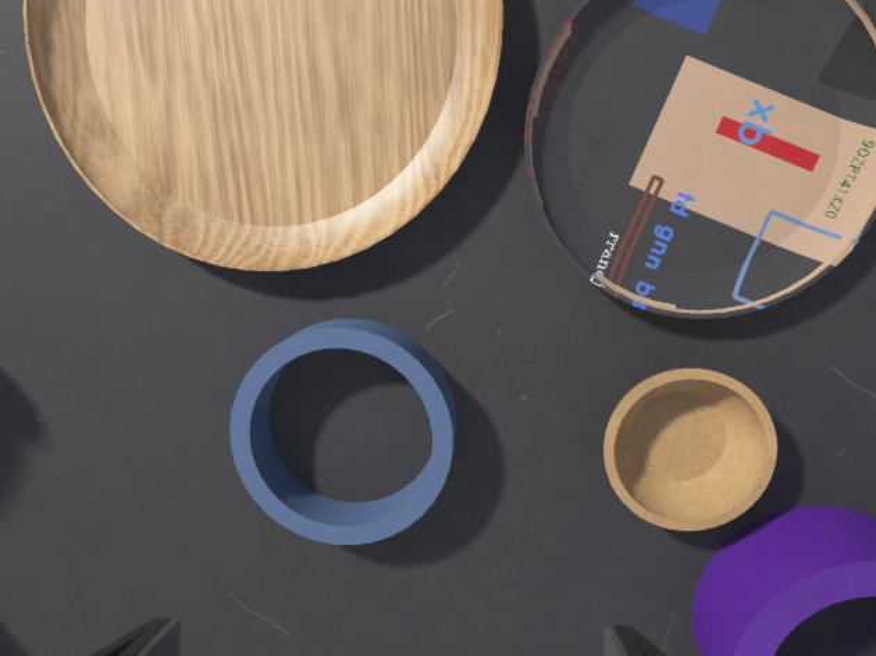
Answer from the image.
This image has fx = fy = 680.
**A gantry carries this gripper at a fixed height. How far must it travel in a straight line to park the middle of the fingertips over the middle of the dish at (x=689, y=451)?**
96mm

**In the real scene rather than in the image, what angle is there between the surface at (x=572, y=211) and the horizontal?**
20°

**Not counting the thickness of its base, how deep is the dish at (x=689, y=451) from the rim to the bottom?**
18mm

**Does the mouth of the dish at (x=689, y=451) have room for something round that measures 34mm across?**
yes

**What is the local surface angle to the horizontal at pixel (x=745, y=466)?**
63°

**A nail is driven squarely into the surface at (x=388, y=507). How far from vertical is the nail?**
89°

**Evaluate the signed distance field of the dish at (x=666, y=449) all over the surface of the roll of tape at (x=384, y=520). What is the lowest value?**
61mm

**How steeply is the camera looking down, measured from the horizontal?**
79°

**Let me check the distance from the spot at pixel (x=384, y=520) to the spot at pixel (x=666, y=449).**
123mm

